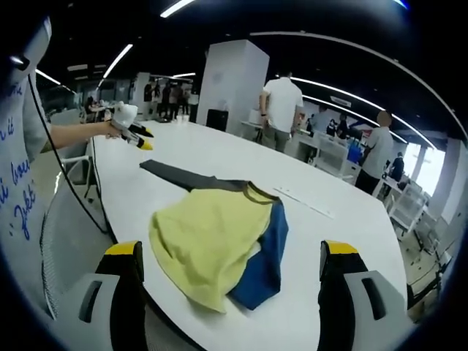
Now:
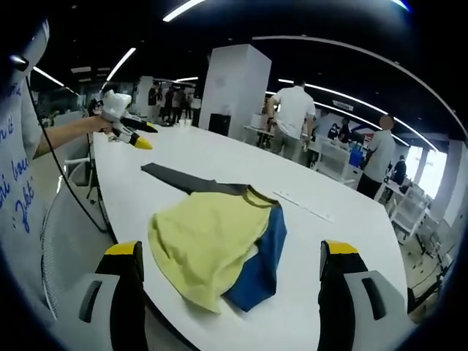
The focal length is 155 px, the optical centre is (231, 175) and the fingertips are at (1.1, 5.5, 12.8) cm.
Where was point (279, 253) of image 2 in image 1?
[282, 250]
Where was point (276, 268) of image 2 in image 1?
[280, 265]
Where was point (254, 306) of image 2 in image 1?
[259, 304]
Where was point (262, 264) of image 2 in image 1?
[266, 261]
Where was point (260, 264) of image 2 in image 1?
[264, 261]
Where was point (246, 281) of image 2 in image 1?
[250, 279]
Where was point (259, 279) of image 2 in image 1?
[263, 277]
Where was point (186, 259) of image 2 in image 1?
[188, 259]
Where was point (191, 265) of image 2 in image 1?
[195, 264]
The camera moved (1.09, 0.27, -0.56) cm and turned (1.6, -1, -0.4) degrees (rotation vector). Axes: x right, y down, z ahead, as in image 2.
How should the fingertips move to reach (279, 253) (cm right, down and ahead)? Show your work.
Same point in image 1: (282, 250)
Lens distortion: too large to triangulate
Depth ≈ 32.8 cm
Right of the camera ≈ 11.6 cm
Down from the camera ≈ 18.7 cm
From the fingertips = (right, down, depth) − fingertips = (11.6, 18.7, 32.8) − (1.1, 5.5, 12.8) = (10.5, 13.2, 20.0) cm
Between the fingers? no
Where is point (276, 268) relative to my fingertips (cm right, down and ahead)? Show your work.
Same point in image 1: (280, 265)
Lens distortion: too large to triangulate
Depth ≈ 27.5 cm
Right of the camera ≈ 9.5 cm
Down from the camera ≈ 19.4 cm
From the fingertips = (right, down, depth) − fingertips = (9.5, 19.4, 27.5) − (1.1, 5.5, 12.8) = (8.4, 13.9, 14.7) cm
Between the fingers? no
